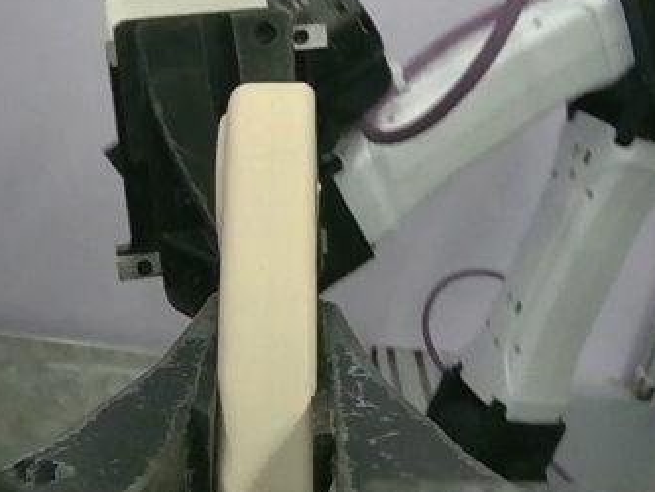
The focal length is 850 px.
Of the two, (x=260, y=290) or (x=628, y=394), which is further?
(x=628, y=394)

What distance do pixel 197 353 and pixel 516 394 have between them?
457mm

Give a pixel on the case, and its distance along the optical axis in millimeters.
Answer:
[268, 187], 114 millimeters

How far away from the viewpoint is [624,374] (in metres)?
0.915

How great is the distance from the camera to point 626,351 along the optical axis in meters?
0.906

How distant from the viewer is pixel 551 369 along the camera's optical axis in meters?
0.542

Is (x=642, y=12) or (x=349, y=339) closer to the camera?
(x=349, y=339)

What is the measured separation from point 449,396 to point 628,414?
1.193ft

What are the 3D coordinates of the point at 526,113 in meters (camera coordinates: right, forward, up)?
(0.104, 0.445, 0.070)

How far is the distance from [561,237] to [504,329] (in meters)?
0.074

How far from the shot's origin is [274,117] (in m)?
0.119

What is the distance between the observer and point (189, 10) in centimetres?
30.2

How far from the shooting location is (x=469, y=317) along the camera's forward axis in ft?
2.925

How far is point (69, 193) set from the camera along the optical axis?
811 mm

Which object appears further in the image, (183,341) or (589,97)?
(589,97)

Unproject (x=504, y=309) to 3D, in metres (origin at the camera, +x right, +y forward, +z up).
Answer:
(0.114, 0.554, -0.041)

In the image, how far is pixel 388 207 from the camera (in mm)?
429

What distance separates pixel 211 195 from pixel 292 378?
0.569ft
